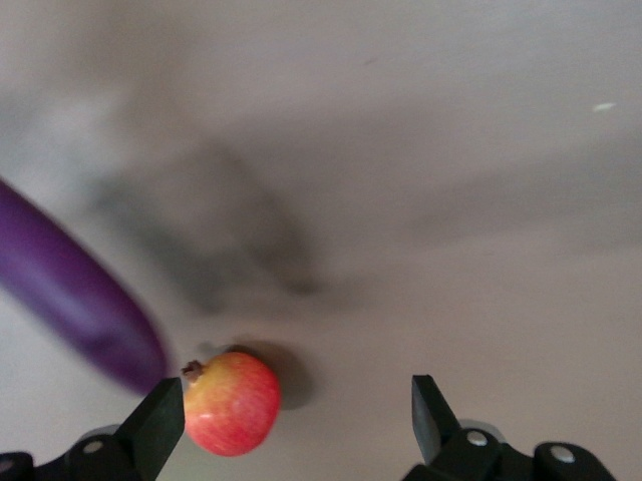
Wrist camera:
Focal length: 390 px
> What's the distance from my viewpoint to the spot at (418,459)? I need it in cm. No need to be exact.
Close to 32 centimetres.
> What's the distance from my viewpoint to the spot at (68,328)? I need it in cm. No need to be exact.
Close to 19 centimetres.
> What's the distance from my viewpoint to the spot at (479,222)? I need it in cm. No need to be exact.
Close to 23 centimetres.
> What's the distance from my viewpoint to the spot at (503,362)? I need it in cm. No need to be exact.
Close to 27 centimetres.
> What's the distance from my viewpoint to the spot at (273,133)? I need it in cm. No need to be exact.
Close to 24 centimetres.
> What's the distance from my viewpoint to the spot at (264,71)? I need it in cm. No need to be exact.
Close to 23 centimetres.
